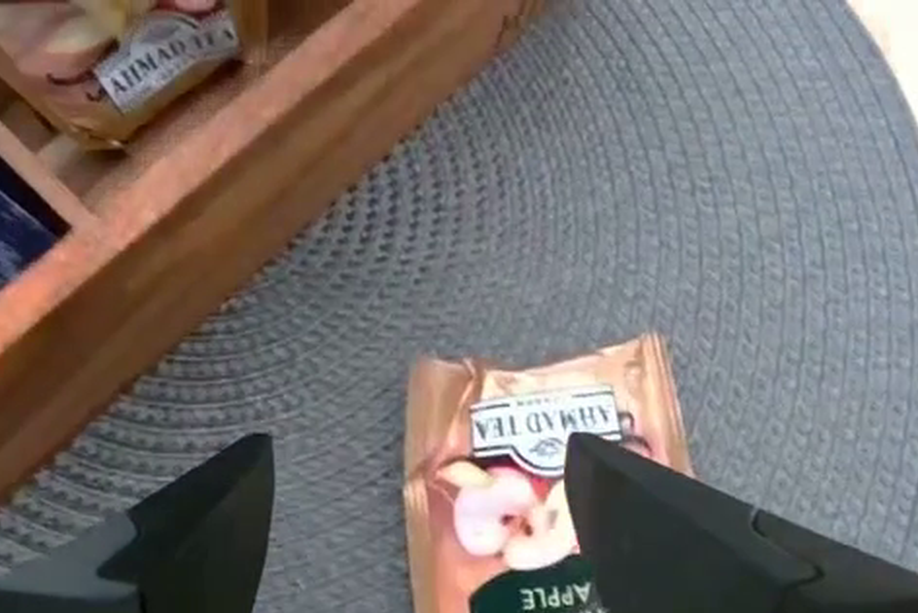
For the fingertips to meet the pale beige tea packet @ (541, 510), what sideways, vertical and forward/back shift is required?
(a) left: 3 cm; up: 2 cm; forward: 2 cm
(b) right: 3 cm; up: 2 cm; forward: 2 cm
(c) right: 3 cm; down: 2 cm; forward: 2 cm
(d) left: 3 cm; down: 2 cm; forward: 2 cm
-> (c)
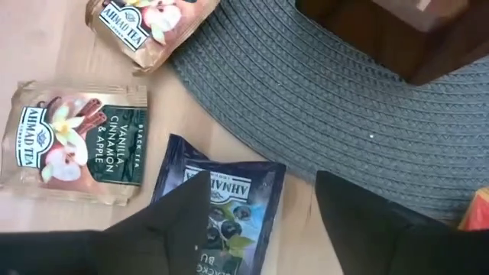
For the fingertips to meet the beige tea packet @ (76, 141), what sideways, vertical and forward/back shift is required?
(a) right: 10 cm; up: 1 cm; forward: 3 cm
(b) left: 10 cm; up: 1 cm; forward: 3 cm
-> (b)
